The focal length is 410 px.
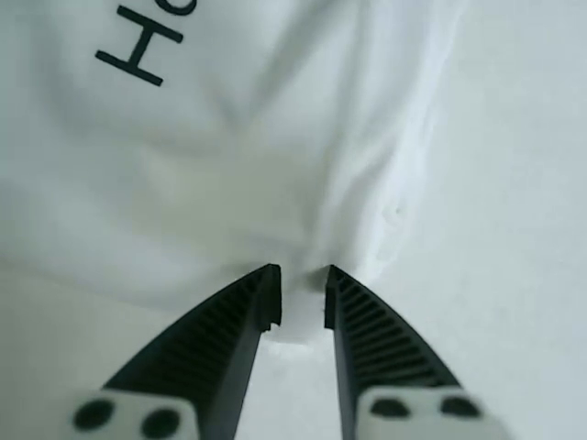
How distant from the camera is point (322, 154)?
15.0cm

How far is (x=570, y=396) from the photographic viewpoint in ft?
0.581

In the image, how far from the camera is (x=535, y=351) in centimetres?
17.2

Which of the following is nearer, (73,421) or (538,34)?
(73,421)

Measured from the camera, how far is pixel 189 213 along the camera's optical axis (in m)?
0.155

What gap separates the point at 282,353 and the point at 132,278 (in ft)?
0.219

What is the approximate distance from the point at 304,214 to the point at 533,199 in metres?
0.089

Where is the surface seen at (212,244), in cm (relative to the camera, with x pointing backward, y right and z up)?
(-15.7, -3.5, -0.9)

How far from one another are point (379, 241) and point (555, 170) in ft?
0.235

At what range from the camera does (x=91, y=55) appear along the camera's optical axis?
0.145 meters

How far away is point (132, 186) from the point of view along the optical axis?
0.498 ft

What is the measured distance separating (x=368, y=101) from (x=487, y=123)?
47 millimetres

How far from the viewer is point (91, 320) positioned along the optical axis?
16.5cm

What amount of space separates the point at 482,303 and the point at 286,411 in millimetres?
93

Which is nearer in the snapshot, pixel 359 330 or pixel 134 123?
pixel 359 330

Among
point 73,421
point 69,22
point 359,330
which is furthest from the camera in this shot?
point 69,22

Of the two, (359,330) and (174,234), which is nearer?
(359,330)

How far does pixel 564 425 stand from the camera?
0.590 feet

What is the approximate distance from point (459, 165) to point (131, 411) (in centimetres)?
13.4

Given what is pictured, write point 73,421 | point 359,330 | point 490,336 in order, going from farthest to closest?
1. point 490,336
2. point 359,330
3. point 73,421

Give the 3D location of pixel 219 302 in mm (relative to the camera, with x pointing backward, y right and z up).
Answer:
(-110, -22, -22)

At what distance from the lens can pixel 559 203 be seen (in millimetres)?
160

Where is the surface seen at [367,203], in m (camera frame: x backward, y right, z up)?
(-0.152, 0.024, 0.006)
